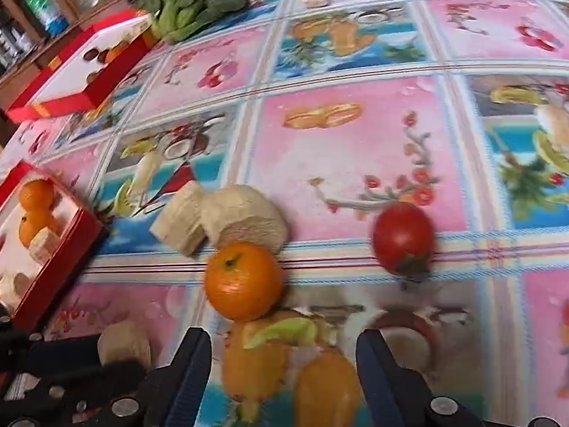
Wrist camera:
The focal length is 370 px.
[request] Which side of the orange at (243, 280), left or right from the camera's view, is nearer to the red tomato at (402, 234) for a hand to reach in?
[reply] right
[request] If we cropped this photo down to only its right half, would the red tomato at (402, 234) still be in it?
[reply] yes
